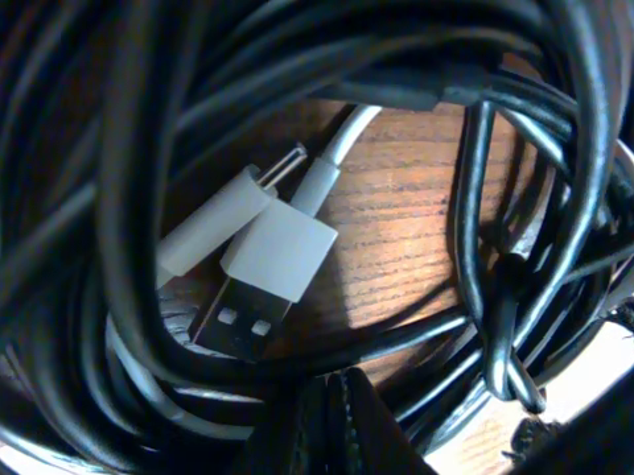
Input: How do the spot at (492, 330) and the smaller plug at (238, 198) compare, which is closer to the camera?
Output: the smaller plug at (238, 198)
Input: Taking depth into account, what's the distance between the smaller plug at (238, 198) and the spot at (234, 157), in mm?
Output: 6 millimetres
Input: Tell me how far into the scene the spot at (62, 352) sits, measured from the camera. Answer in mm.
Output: 60 millimetres
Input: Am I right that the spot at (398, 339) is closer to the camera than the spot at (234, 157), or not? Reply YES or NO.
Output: NO
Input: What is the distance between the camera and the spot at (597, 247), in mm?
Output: 83 millimetres
